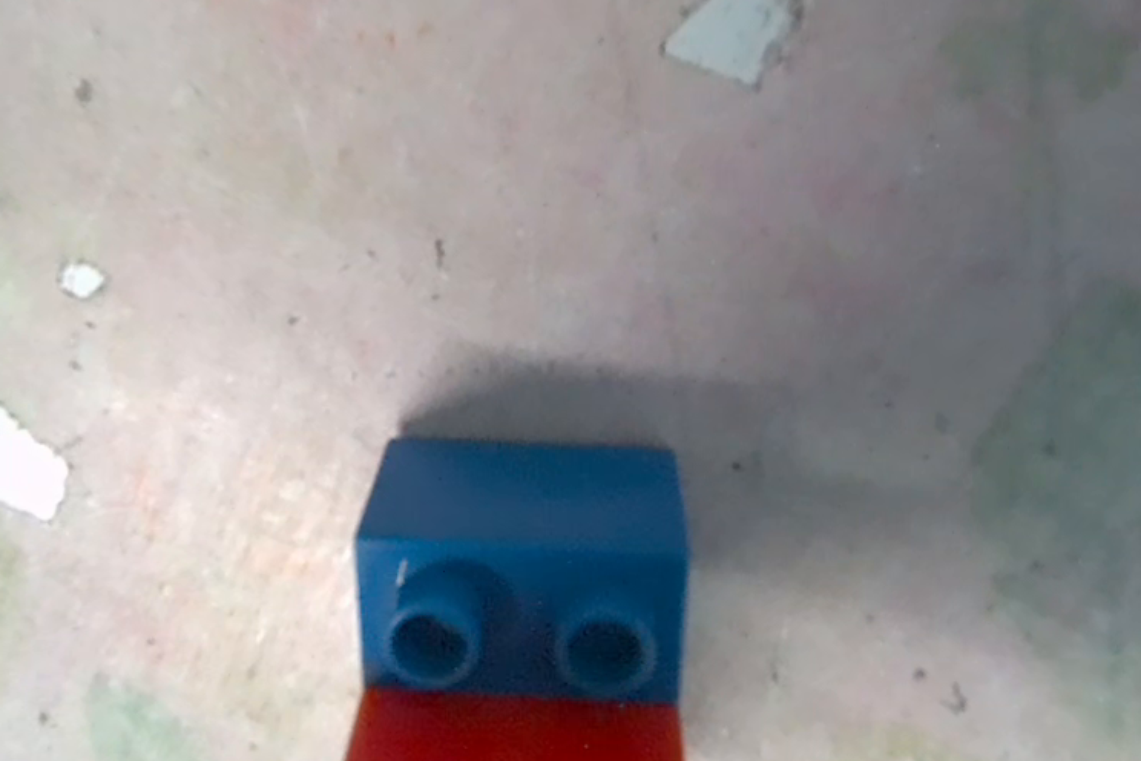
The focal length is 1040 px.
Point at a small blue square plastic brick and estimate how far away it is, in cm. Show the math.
Pixel: (516, 542)
Edge pixels: (356, 562), (687, 577)
Span in the image = √((687 - 356)² + (577 - 562)²) = 331 px
Physical span ≈ 3.1 cm
Depth = focal length · physical span / span in the image = 1040 · 3.1 / 331 = 9.7 cm
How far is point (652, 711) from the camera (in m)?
0.100
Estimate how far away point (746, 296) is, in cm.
11.0
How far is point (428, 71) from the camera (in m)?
0.106
